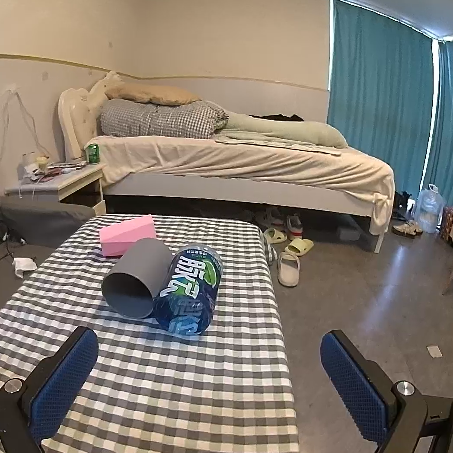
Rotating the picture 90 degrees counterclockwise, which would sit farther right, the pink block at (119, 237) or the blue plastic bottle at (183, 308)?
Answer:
the blue plastic bottle
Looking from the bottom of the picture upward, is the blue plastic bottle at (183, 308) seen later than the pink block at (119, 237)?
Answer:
no
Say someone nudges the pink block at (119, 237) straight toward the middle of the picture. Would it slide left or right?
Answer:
right
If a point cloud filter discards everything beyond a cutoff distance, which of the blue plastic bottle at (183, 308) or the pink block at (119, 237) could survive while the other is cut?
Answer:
the blue plastic bottle
